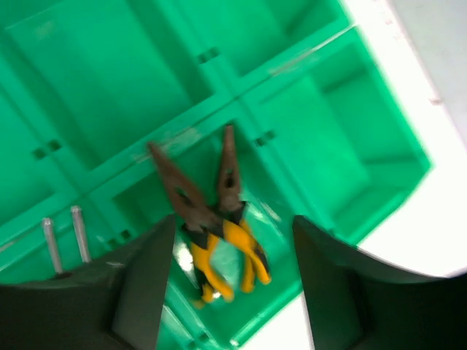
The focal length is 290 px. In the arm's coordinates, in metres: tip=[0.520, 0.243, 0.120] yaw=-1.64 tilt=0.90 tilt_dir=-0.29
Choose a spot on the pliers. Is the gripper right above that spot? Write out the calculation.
Pliers: pixel (219, 233)
Where the gripper would land: (212, 212)
Offset right in the image ~ 0.006 m
Offset up in the image ~ -0.017 m
Image right, in the arm's axes = (cos(yaw), sin(yaw)) = (cos(-1.64), sin(-1.64)) = (-0.069, -0.998)
Image up, in the arm's axes = (-sin(yaw), cos(yaw)) = (0.998, -0.069)
Move = offset right * image right + offset up * image up = 0.006 * (-0.069, -0.998) + (-0.017) * (0.998, -0.069) = (-0.017, -0.005) m
Goal = tip + move = (0.520, 0.243) + (-0.017, -0.005) = (0.503, 0.238) m
Distance to move = sqrt((-0.017)**2 + (-0.005)**2) = 0.018 m
Lined up (within 0.02 m)? 0.018 < 0.02, so yes
